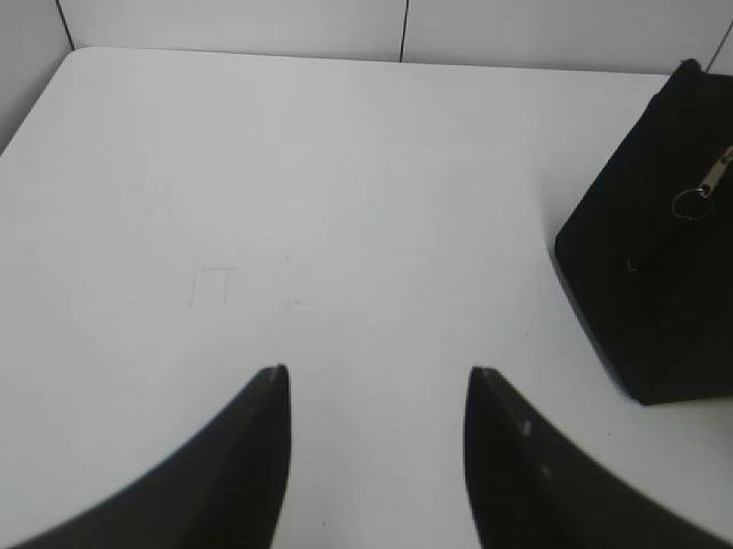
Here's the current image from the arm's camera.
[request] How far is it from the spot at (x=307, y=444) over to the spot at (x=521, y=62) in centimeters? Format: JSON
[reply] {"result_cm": 55.6}
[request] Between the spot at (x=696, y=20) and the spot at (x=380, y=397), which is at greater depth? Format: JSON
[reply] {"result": "spot at (x=696, y=20)"}
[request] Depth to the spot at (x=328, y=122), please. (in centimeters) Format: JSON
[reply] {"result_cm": 62.3}
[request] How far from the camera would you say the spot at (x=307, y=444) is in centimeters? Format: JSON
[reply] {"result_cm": 36.7}
